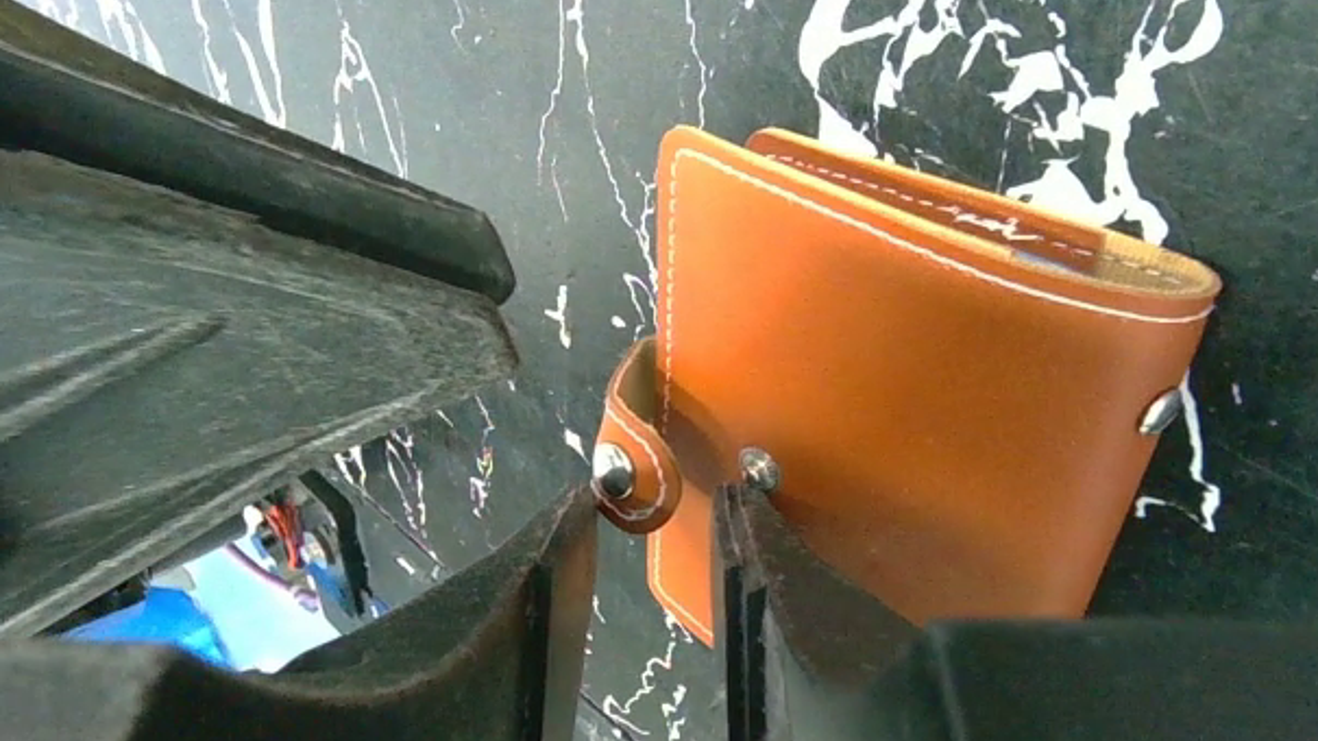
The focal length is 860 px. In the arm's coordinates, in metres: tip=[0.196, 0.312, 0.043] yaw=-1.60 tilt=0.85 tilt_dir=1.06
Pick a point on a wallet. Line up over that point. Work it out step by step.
Wallet: pixel (942, 365)
Going straight down, the gripper lands at: (652, 496)
Error right in the picture ≈ 0.044 m
Error up in the picture ≈ 0.038 m
Picture right, in the arm's axes = (cos(yaw), sin(yaw)) = (cos(-1.60), sin(-1.60)) = (-0.029, -1.000)
Picture up, in the arm's axes = (-sin(yaw), cos(yaw)) = (1.000, -0.029)
Move = error right × picture right + error up × picture up = 0.044 × (-0.029, -1.000) + 0.038 × (1.000, -0.029) = (0.037, -0.045) m
New position = tip + move = (0.196, 0.312) + (0.037, -0.045) = (0.233, 0.267) m
Distance to move = √(0.037² + (-0.045)²) = 0.058 m
Lined up to begin with (within 0.02 m)? 0.058 ≥ 0.02, so no
